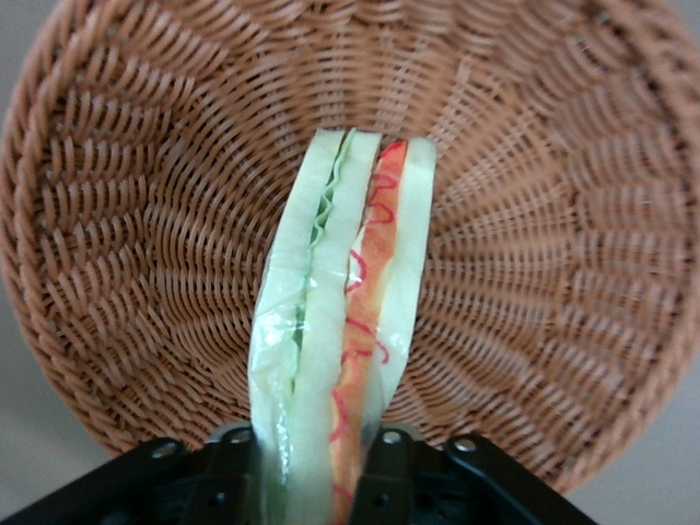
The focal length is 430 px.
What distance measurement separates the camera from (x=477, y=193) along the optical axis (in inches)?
7.95

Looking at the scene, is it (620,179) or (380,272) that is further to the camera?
(620,179)

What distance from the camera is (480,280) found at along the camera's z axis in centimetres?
21.7

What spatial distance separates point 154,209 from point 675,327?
0.798 ft

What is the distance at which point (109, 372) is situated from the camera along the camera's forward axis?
0.675 ft

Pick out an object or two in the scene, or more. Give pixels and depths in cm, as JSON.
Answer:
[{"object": "sandwich", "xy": [339, 317], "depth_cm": 12.9}]

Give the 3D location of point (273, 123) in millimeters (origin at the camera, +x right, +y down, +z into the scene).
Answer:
(-36, -67, 194)

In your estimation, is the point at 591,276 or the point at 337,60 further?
the point at 591,276

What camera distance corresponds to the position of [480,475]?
0.328ft

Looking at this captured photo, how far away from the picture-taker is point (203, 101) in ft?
0.628

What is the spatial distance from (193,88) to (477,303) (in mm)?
170

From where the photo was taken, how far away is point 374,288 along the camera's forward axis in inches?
5.27

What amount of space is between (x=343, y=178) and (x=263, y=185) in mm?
71

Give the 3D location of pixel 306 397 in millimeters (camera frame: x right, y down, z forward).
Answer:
(-13, 37, 121)

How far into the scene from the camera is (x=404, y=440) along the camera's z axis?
0.117m

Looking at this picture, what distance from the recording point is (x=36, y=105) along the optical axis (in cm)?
15.1

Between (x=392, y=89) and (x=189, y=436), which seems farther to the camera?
(x=189, y=436)

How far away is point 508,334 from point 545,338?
0.020 metres
